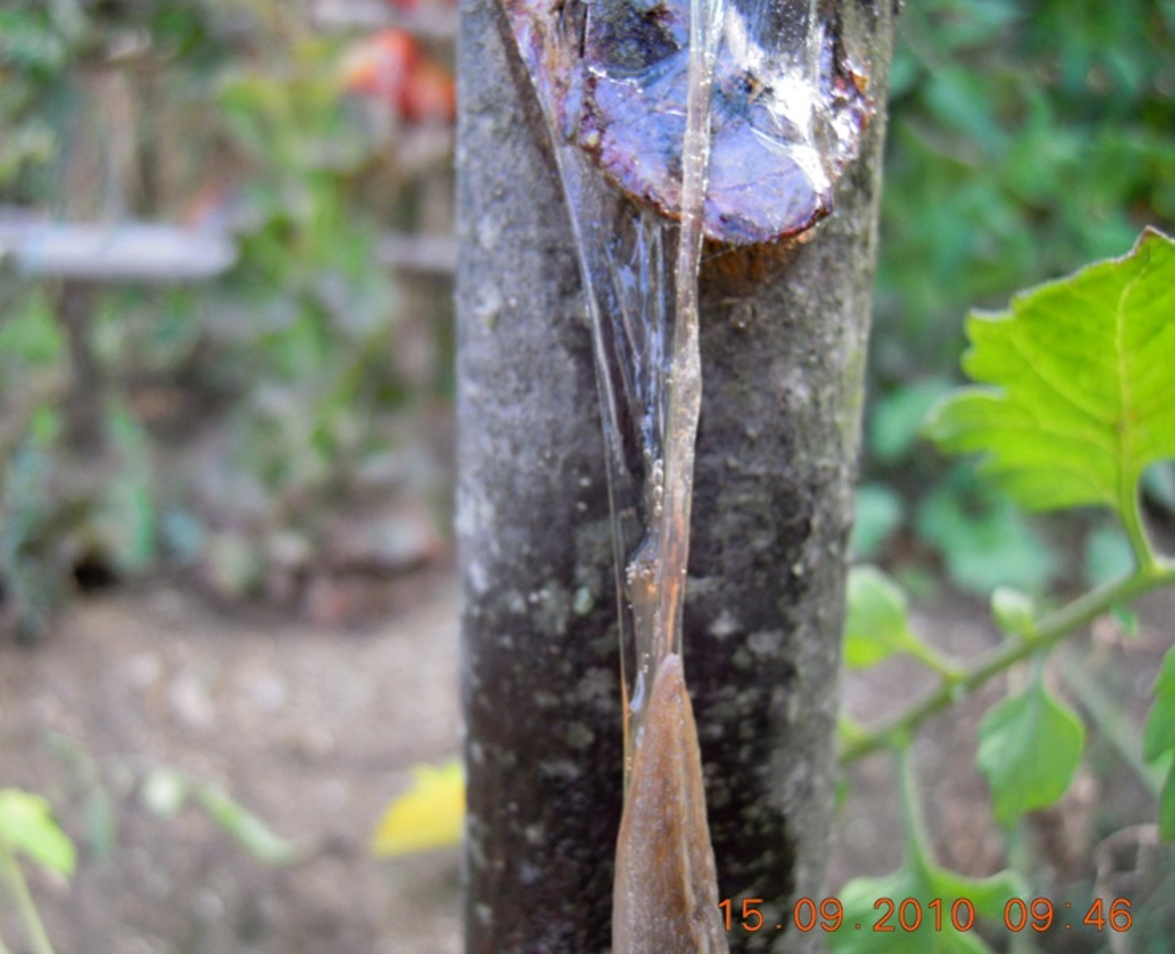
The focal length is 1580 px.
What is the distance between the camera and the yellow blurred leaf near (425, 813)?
Approximately 35.2cm

